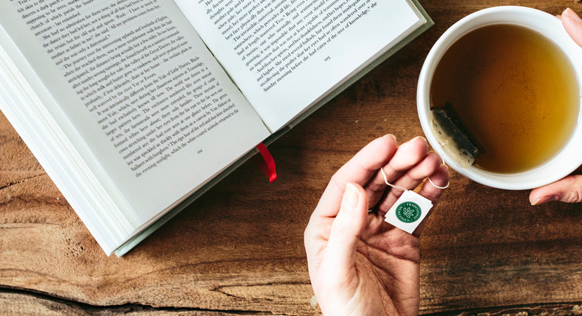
| the tea bag paper tag at (408,211) width (real) (centimetres) | 2.8 |
| 3D dist the tea bag paper tag at (408,211) to the red ribbon bookmark at (267,163) (centimetres) | 10.8 |
| camera range to the red ribbon bookmark at (267,163) (centimetres) | 35.7 |
| distance from camera to the tea bag paper tag at (408,211) (centimetres) | 31.2 |
